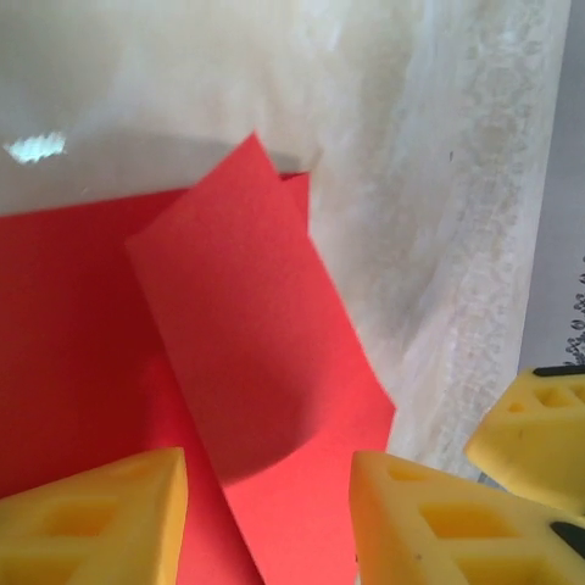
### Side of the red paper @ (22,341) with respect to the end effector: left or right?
left

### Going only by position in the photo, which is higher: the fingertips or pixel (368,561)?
the fingertips

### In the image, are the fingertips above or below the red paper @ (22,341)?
below

